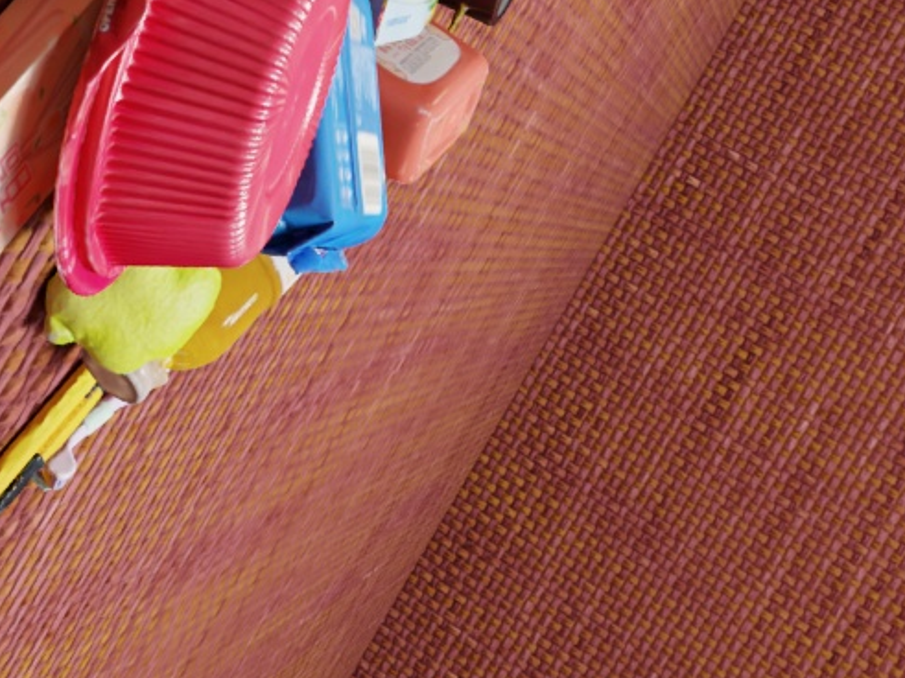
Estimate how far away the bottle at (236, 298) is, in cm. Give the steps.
Opposite edges: (90, 367), (384, 164)
Actual size ≈ 17.9 cm
Apparent size = √((384 - 90)² + (367 - 164)²) = 357 px
Focal length ≈ 1690 px
Distance from the camera = focal length × actual size / apparent size = 1690 × 17.9 / 357 = 84.7 cm
